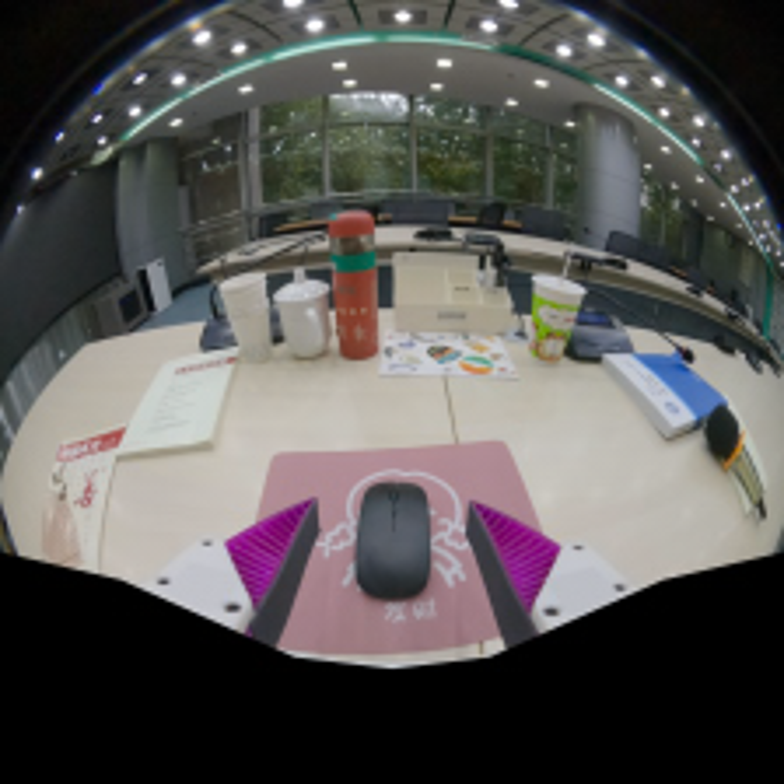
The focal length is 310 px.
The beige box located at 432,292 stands 11.3 cm high.
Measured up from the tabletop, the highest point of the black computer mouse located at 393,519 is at 3.0 cm.
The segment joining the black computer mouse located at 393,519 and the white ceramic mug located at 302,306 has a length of 32.7 cm.
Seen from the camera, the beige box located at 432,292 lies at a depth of 56.0 cm.
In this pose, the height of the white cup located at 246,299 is 14.0 cm.
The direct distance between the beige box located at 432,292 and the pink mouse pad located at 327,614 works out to 53.5 cm.
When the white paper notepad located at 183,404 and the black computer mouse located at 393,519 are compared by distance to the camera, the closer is the black computer mouse.
